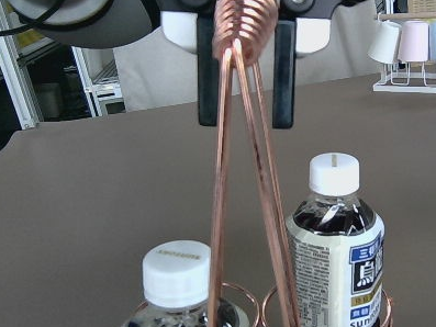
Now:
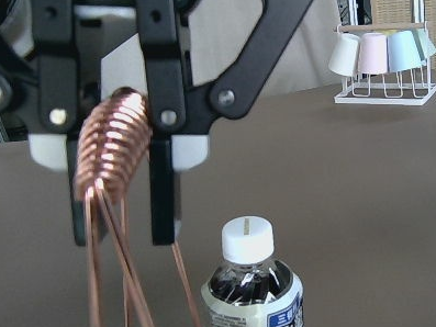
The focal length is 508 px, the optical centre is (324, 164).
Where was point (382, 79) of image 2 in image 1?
[422, 69]
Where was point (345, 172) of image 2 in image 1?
[389, 153]
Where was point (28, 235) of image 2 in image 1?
[79, 202]
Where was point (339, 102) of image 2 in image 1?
[378, 90]
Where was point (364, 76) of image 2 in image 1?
[402, 66]
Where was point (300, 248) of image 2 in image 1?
hidden
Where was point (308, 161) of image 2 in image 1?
[350, 143]
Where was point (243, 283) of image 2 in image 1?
[327, 216]
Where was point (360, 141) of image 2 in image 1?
[402, 125]
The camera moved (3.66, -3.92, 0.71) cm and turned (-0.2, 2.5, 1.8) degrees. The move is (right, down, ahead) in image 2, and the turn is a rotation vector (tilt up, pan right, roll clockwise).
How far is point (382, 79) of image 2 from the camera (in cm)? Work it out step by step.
Same point in image 1: (422, 69)
Lens distortion: small
Without the rotation = (422, 69) rotated by (0.2, -2.5, -1.8) degrees = (396, 65)
Parallax in x = 396 - 382 = 14 px
Pixels from centre = 396 - 324 = 72 px
Depth = (focal length * move right - pixels from centre * move ahead) / parallax = (508 * 3.66 - 72 * 0.71) / 14 = (1859.28 - 51.12) / 14 = 1808.16 / 14 = 129.2 cm
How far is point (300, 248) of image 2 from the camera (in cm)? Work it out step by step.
Same point in image 1: hidden, so can't triangulate
Depth: about 67.0 cm
